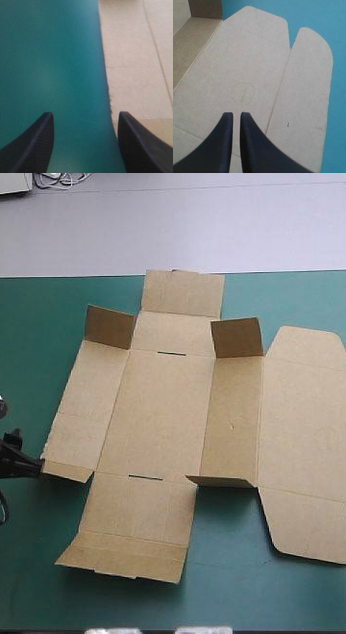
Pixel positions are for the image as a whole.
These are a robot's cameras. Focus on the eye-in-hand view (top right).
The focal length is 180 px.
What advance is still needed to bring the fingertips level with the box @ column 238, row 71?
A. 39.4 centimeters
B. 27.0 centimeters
B
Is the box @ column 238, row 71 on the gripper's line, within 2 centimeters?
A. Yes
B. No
B
